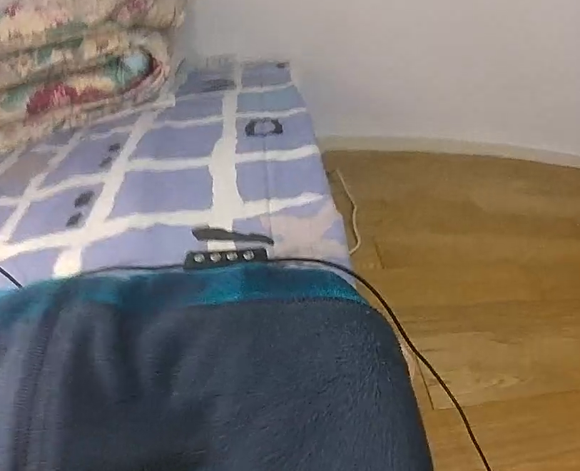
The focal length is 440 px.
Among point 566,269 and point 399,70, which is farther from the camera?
point 399,70

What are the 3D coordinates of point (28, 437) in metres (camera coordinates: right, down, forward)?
(-0.104, 0.070, 0.137)

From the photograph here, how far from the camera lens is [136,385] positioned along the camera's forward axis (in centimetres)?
16.0

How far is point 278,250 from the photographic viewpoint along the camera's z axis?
382 millimetres

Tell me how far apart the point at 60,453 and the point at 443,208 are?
1.038 m

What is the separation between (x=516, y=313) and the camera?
28.80 inches

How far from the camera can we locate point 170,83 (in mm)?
883

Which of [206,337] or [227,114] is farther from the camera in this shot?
[227,114]

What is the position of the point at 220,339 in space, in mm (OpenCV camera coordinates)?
(-29, 42, 177)

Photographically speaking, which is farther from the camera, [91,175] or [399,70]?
[399,70]

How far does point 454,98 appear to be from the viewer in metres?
1.290

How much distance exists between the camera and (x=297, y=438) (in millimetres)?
138

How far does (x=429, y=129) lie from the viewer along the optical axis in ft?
4.417

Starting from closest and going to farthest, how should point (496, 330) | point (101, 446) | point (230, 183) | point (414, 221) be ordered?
point (101, 446) < point (230, 183) < point (496, 330) < point (414, 221)

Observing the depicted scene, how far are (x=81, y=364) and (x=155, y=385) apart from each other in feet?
0.117

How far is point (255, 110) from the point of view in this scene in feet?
2.422

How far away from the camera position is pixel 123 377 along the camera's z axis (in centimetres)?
16.3

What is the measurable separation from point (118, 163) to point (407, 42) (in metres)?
0.970

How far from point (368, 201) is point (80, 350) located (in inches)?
37.21

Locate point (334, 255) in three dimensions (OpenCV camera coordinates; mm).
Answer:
(38, 17, 374)

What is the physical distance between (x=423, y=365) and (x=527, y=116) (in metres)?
1.094

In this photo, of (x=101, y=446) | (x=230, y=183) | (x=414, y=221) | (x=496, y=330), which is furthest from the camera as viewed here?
(x=414, y=221)

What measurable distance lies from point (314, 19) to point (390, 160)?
18.90 inches
